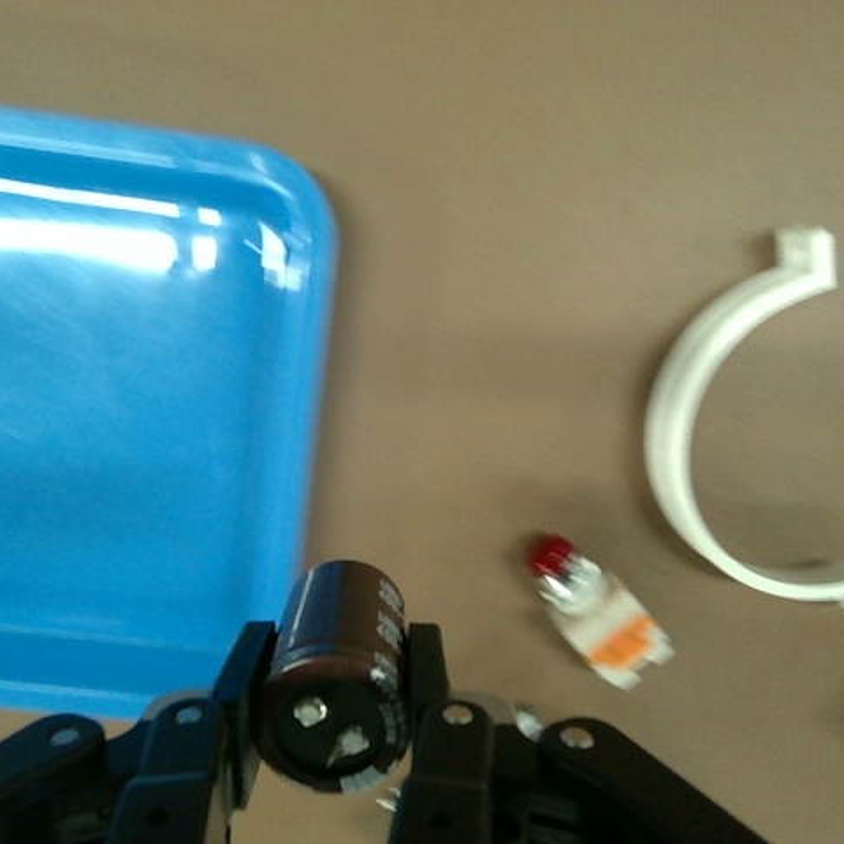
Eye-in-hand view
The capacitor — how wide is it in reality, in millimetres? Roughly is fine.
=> 25
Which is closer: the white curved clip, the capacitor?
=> capacitor
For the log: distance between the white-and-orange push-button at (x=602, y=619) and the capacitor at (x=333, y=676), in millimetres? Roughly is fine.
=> 233
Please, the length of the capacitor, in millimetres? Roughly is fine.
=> 49
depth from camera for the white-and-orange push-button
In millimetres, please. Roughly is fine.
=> 322
